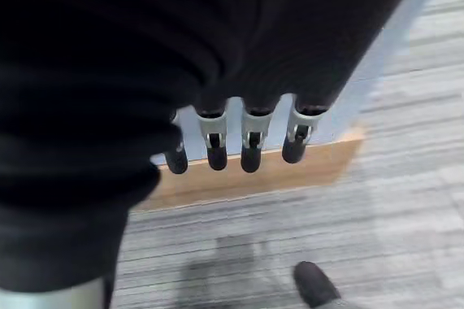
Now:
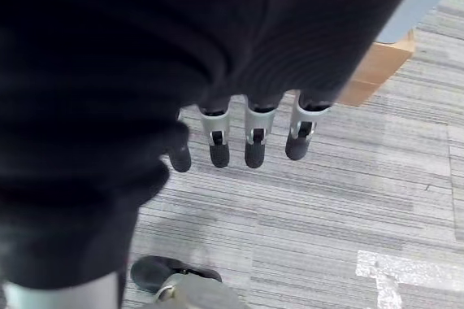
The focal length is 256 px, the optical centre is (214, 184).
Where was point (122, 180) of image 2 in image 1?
on the gripper
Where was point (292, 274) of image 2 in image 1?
out of view
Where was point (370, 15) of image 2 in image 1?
on the gripper
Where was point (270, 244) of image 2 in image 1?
out of view
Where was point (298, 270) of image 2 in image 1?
out of view
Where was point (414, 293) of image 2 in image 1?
out of view
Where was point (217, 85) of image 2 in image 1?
on the gripper
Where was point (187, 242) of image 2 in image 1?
out of view
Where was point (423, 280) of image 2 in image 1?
out of view
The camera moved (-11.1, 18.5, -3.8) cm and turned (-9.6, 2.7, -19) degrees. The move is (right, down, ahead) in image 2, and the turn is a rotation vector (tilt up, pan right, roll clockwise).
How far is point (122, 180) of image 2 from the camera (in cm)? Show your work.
Same point in image 1: it moves with the camera, so can't triangulate
Estimated depth ≈ 6.1 cm
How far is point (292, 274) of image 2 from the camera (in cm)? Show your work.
Same point in image 1: out of view, so can't triangulate
Estimated depth ≈ 55.6 cm
